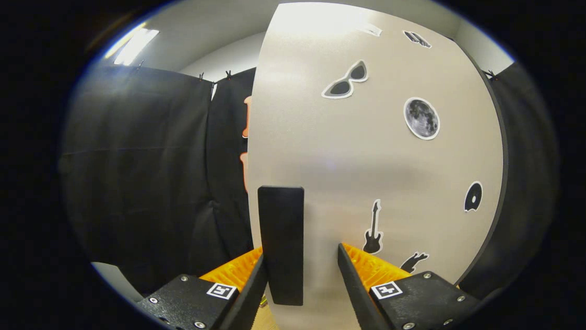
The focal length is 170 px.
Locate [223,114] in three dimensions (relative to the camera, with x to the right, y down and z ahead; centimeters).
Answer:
(-48.9, -40.7, 109.2)

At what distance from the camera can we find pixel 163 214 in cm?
85.4

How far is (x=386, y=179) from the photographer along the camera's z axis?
0.418 feet

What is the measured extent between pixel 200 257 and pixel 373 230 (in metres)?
1.31

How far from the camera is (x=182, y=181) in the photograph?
38.85 inches

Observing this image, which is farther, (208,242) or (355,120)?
(208,242)

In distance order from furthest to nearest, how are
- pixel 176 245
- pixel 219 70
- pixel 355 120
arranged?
1. pixel 219 70
2. pixel 176 245
3. pixel 355 120

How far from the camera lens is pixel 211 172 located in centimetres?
111.2

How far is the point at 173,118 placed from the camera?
0.94 m

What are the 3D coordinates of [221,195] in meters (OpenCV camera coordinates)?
(-0.488, 0.232, 1.078)

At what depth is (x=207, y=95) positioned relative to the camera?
112.9cm

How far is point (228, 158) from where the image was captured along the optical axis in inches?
41.71

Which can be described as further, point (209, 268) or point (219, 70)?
point (219, 70)

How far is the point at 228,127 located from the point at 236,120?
0.09 meters

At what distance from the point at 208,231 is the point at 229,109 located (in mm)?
995

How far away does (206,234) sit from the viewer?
1.03 metres

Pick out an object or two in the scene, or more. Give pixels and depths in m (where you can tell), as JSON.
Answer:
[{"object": "flat black vertical handle", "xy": [281, 226], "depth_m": 0.110}, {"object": "shoe cabinet door", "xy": [385, 164]}]

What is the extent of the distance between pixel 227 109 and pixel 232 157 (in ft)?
1.31
